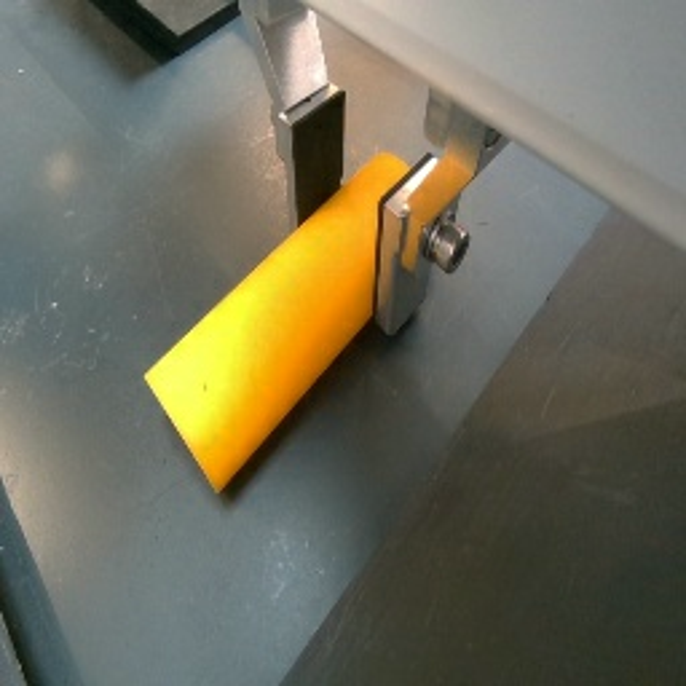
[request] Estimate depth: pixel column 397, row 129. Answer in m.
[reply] approximately 0.191 m
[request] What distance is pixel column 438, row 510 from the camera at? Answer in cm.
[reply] approximately 10.3 cm
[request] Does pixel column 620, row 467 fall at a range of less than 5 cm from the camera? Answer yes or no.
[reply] no
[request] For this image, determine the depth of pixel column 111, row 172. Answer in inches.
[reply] approximately 7.3 in
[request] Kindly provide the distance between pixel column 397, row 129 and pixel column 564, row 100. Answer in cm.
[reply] approximately 13.9 cm
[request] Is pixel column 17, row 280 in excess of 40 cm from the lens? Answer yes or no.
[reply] no
